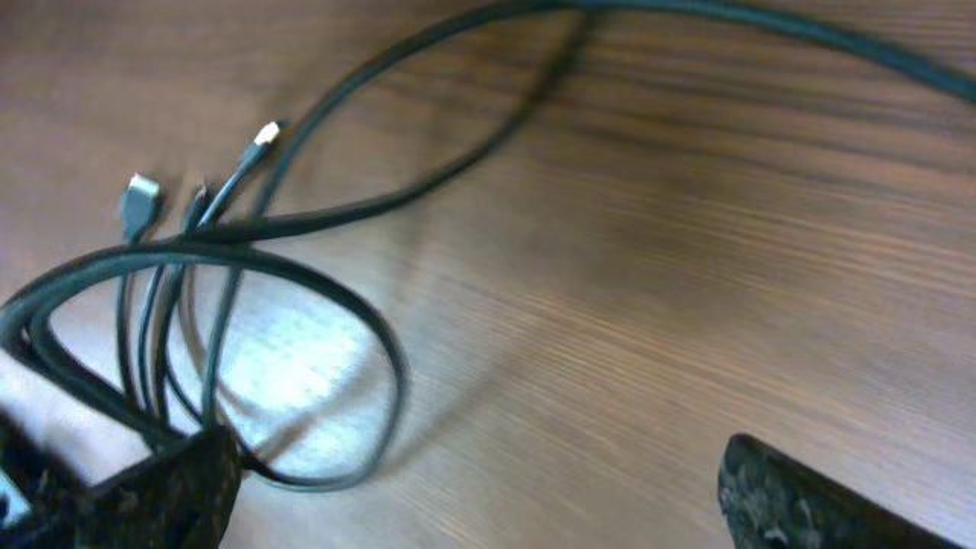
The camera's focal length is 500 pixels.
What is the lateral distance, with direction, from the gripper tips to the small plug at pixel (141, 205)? 217 mm left.
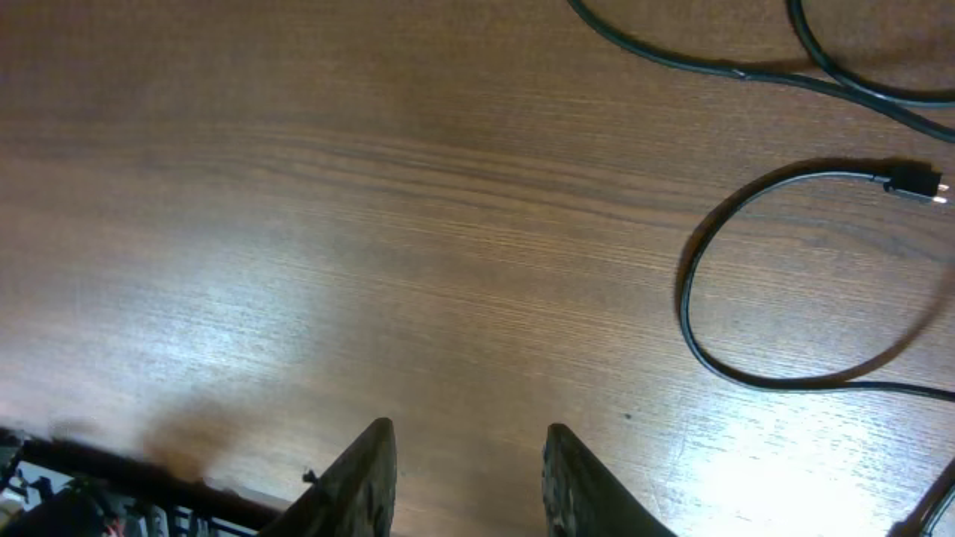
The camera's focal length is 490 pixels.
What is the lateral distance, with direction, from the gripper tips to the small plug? 231 mm right.
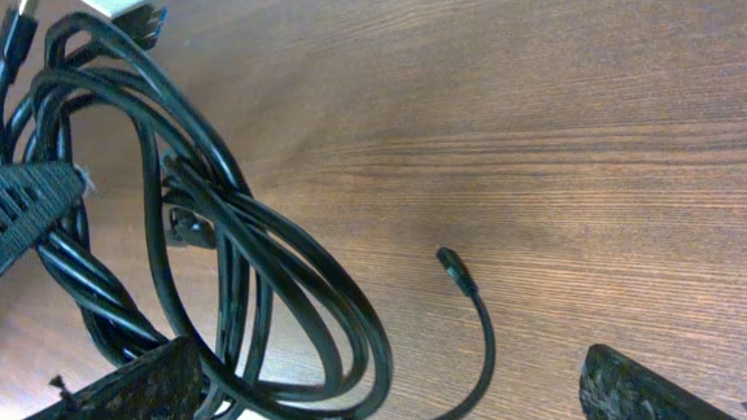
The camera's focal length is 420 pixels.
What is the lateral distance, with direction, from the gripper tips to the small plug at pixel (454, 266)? 43 mm right.
